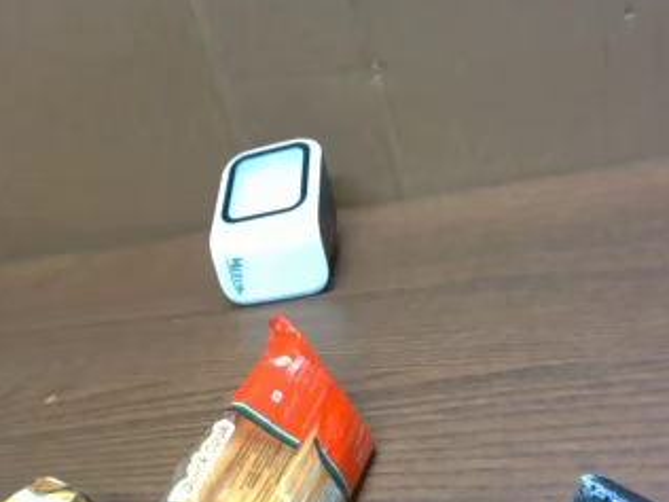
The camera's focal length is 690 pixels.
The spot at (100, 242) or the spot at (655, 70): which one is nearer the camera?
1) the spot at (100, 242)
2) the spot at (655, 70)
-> 2) the spot at (655, 70)
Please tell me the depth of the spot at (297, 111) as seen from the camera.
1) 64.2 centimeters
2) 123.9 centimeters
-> 1) 64.2 centimeters
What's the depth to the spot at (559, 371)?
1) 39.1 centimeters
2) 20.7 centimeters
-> 1) 39.1 centimeters
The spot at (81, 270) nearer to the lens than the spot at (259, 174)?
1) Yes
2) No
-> 2) No
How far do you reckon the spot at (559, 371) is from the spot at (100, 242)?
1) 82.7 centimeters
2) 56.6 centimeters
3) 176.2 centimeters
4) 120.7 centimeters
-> 2) 56.6 centimeters
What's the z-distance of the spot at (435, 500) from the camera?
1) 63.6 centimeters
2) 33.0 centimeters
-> 2) 33.0 centimeters
